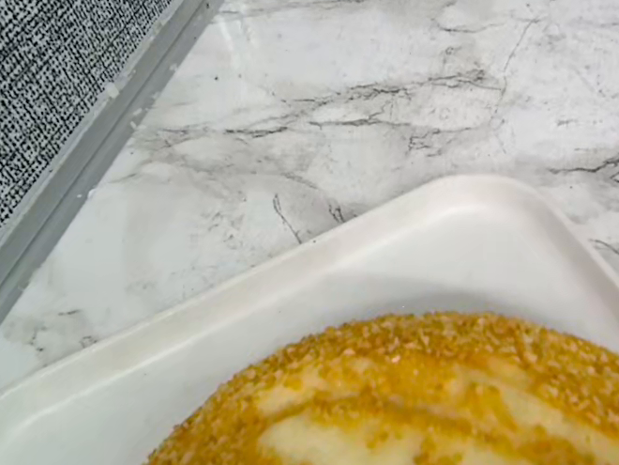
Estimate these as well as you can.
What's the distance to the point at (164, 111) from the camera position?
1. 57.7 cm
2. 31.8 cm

2.

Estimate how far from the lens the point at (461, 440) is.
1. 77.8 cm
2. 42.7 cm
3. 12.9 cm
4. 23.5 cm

3.

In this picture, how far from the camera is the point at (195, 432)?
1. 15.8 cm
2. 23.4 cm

1.

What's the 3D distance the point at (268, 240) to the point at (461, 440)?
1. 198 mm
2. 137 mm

2.

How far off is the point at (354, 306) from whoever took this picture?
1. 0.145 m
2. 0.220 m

2.

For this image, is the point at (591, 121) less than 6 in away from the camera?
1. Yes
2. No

2.

